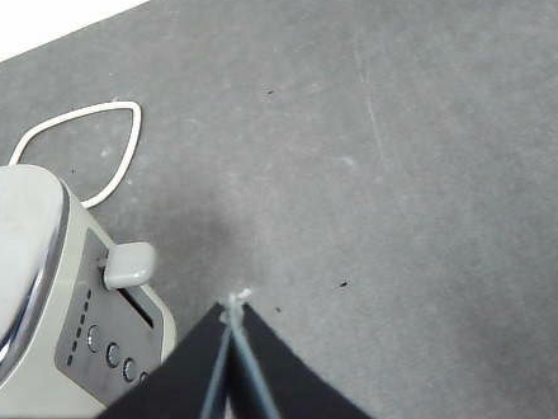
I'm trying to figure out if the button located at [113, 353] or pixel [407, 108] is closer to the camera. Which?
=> the button located at [113, 353]
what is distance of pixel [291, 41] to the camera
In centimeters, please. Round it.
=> 62 cm
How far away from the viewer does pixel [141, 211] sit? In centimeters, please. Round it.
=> 53 cm
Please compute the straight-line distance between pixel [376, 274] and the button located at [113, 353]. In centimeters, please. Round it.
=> 20 cm
